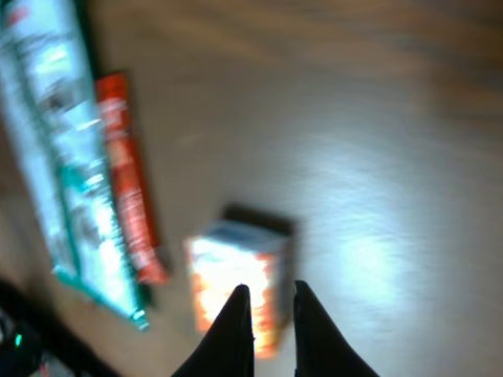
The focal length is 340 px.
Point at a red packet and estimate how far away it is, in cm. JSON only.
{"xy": [131, 192], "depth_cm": 23.8}
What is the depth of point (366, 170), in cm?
15.6
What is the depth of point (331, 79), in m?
0.149
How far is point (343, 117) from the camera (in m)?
0.153
